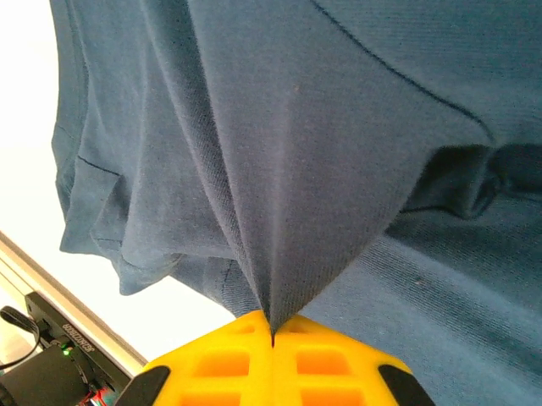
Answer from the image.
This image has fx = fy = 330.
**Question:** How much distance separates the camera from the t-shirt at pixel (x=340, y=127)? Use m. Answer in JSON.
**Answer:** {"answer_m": 0.09}

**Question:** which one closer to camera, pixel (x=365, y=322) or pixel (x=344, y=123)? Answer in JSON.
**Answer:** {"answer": "pixel (x=344, y=123)"}

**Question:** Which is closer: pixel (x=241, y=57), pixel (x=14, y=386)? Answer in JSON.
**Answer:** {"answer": "pixel (x=241, y=57)"}

